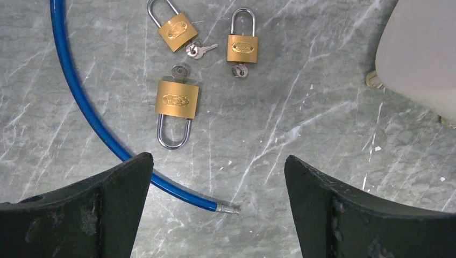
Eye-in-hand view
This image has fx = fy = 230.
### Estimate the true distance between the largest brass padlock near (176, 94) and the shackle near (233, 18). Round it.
Looks like 5 inches.

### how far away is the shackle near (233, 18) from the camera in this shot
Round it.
Close to 11 inches.

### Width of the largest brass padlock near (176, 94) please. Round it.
My estimate is 2 inches.

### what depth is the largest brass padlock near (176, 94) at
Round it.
Close to 11 inches.

